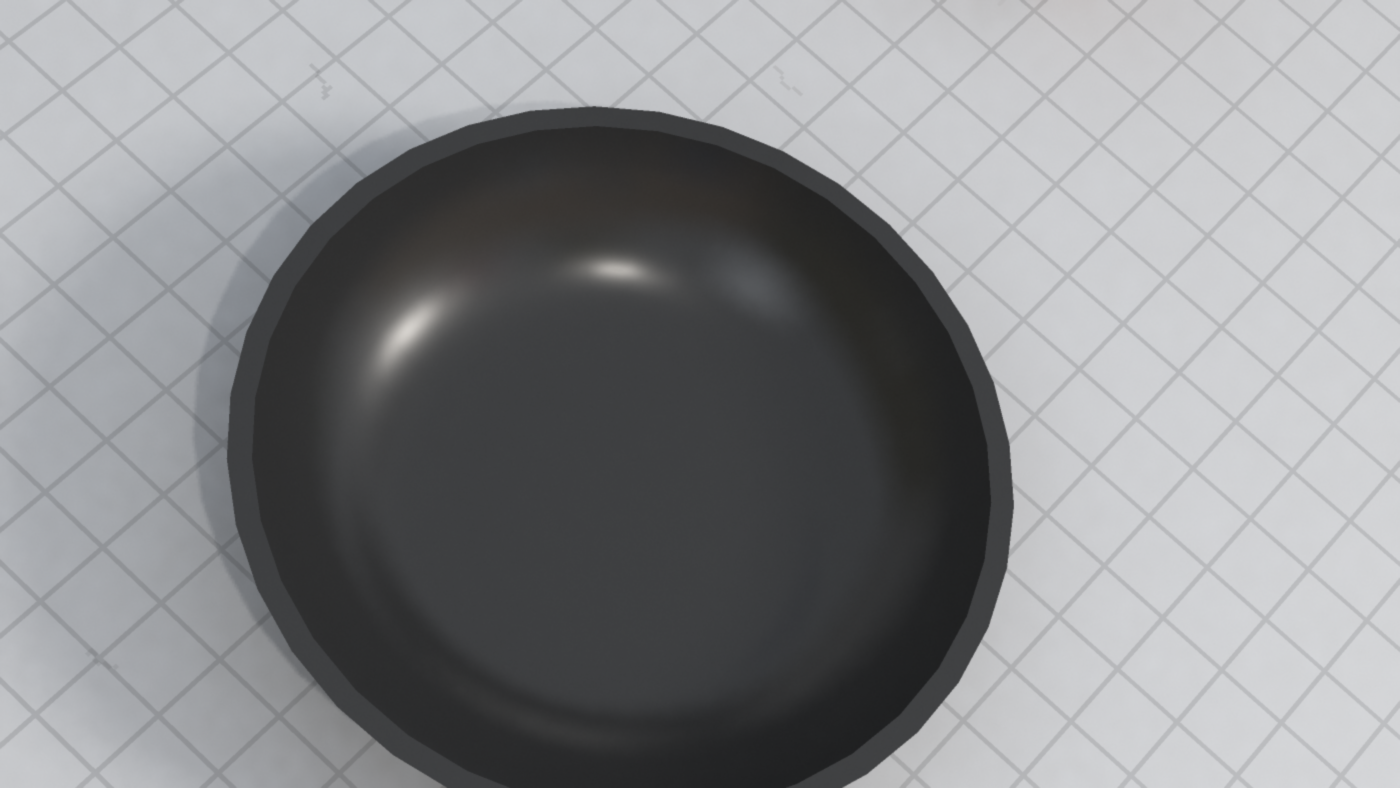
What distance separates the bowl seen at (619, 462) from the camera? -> Roughly 366 mm.
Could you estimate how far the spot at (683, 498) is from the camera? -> About 366 mm from the camera.
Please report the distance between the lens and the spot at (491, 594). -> Around 355 mm.
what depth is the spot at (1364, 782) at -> I'd estimate 372 mm.
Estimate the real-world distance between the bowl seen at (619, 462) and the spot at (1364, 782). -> That's roughly 108 mm.
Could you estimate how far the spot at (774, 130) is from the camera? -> Close to 398 mm.
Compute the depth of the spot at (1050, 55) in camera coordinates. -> Somewhere near 412 mm.
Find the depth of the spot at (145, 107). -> It's about 380 mm away.
